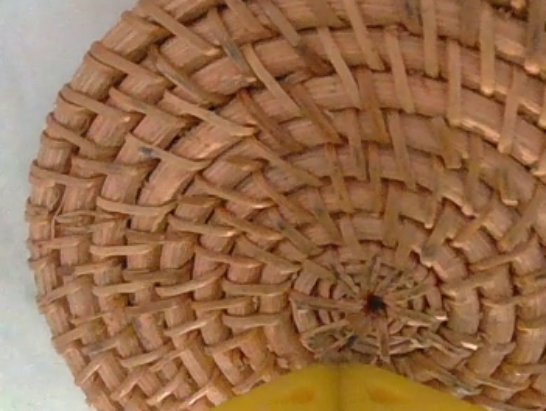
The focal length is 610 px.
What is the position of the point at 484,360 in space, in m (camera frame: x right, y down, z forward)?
(0.031, 0.022, 0.087)

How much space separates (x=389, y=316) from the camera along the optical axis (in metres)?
0.088

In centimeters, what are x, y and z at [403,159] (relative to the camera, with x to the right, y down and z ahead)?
(1.7, -0.6, 7.7)

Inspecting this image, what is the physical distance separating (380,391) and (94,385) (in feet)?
0.156

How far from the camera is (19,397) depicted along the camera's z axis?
119 millimetres

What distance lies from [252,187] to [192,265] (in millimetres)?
16

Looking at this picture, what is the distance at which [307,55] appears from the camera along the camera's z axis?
0.074 m

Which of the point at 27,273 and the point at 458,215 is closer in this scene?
the point at 458,215

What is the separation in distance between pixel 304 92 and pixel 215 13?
1.5 centimetres

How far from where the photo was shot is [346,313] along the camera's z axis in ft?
0.294

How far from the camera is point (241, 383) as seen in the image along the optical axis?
0.317 ft

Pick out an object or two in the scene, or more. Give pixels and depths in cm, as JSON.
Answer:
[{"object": "wicker coaster", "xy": [408, 195], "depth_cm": 8.0}]

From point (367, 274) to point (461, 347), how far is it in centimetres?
1.8

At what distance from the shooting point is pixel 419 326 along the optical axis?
3.46 inches

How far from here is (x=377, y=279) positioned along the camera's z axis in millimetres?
86

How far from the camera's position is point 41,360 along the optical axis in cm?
11.3
